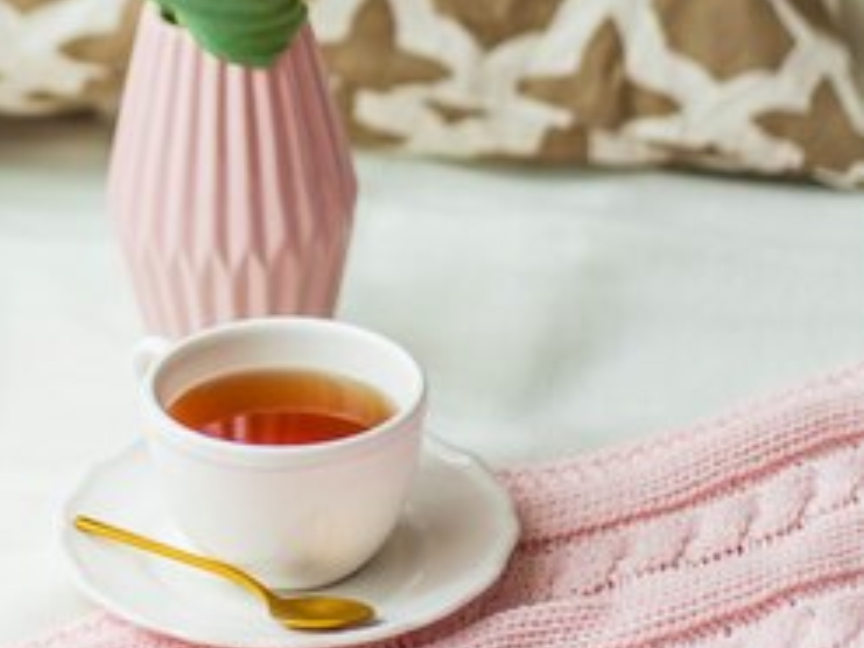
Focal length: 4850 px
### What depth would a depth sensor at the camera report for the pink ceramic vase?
Approximately 1.78m.

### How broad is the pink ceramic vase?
Somewhere near 0.09m.

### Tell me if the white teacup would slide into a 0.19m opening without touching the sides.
Yes.

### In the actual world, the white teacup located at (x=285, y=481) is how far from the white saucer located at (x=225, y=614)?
Around 0.06m.

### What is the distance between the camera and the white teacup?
1.64m or so.

